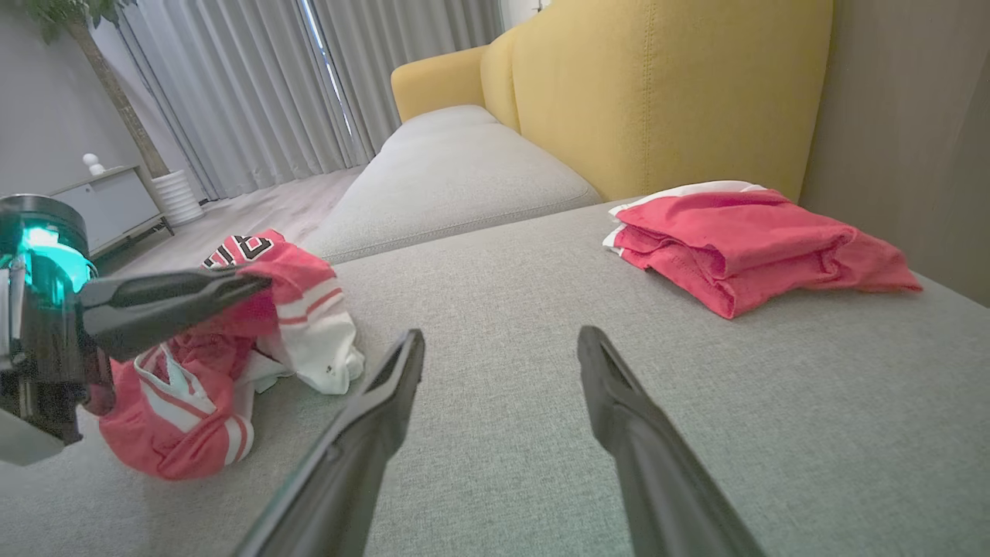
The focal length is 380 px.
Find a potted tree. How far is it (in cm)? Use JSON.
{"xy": [124, 101], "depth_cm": 244.1}
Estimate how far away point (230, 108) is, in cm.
309.8
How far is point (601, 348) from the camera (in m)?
0.095
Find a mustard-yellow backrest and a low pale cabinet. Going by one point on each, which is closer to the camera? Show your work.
Mustard-yellow backrest: pixel (665, 86), depth ≈ 51.8 cm
Low pale cabinet: pixel (108, 205), depth ≈ 207.8 cm
Depths: 51.8 < 207.8
Closer: mustard-yellow backrest
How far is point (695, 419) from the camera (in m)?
0.193
